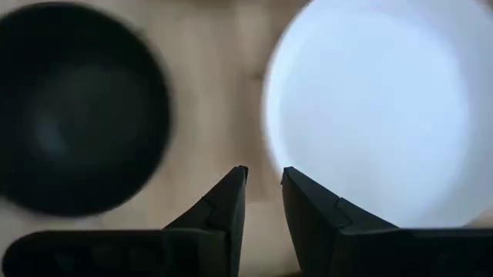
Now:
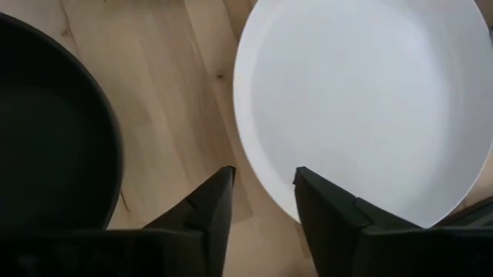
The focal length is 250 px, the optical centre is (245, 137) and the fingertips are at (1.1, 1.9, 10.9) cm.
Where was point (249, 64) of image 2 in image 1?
[282, 68]
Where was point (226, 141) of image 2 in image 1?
[255, 135]
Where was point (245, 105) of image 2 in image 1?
[275, 104]
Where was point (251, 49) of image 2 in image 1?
[287, 55]
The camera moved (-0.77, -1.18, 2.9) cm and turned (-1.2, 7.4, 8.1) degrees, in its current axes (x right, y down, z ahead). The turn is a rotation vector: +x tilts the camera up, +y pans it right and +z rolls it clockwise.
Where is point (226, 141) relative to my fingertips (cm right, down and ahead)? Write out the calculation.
Same point in image 1: (255, 135)
Lens distortion: small, but the shift is too small to rely on once the turn is undone
Depth by eye ~ 22.8 cm
Right of the camera = (x - centre x) * depth / focal length = (226 - 245) * 22.8 / 250 = -1.7 cm
Down from the camera = (y - centre y) * depth / focal length = (141 - 137) * 22.8 / 250 = 0.4 cm
From the fingertips = (right, down, depth) - fingertips = (-1.7, 0.4, 22.8) - (1.1, 1.9, 10.9) = (-2.8, -1.5, 11.9) cm
Would closing now pinch that exact spot? no
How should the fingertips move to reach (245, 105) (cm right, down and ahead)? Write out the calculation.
Same point in image 1: (275, 104)
Lens distortion: small
Without the rotation = (275, 104) rotated by (1.2, -7.4, -8.1) degrees = (237, 97)
Shift in x = 237 - 245 = -8 px, too small to triangulate
Depth by eye ~ 21.7 cm
Right of the camera = (x - centre x) * depth / focal length = (245 - 245) * 21.7 / 250 = 0.0 cm
Down from the camera = (y - centre y) * depth / focal length = (105 - 137) * 21.7 / 250 = -2.8 cm
From the fingertips = (right, down, depth) - fingertips = (0.0, -2.8, 21.7) - (1.1, 1.9, 10.9) = (-1.1, -4.7, 10.8) cm
Would closing now pinch that exact spot? no
